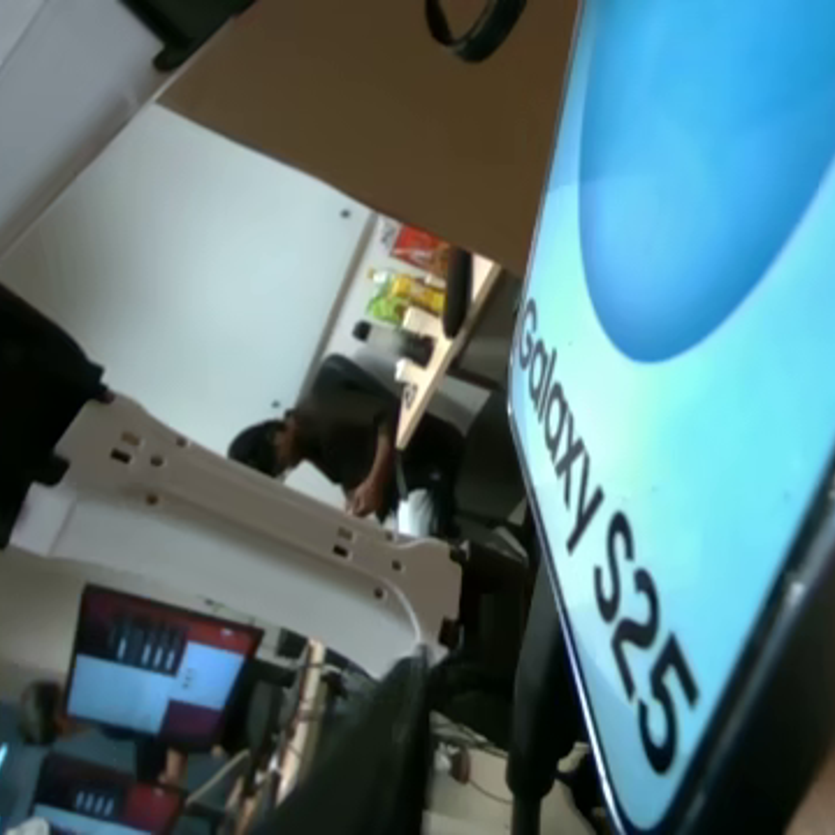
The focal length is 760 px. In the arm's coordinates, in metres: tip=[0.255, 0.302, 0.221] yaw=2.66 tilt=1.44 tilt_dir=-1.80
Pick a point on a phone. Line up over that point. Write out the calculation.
Phone: at (754, 233)
Where the gripper would land: right of the image
Error right in the image ≈ 0.067 m, ignoring height (the point only appears left of the landing spot because of the viewpoint)
Error up in the image ≈ -0.011 m
Image right, in the arm's axes = (cos(yaw), sin(yaw)) = (cos(2.66), sin(2.66)) = (-0.886, 0.463)
Image up, in the arm's axes = (-sin(yaw), cos(yaw)) = (-0.463, -0.886)
Move = error right * image right + error up * image up = 0.067 * (-0.886, 0.463) + (-0.011) * (-0.463, -0.886) = (-0.054, 0.041) m
New position = tip + move = (0.255, 0.302) + (-0.054, 0.041) = (0.201, 0.343) m
Distance to move = sqrt((-0.054)^2 + 0.041^2) = 0.068 m
Lined up to begin with (within 0.02 m)? 0.068 >= 0.02, so no
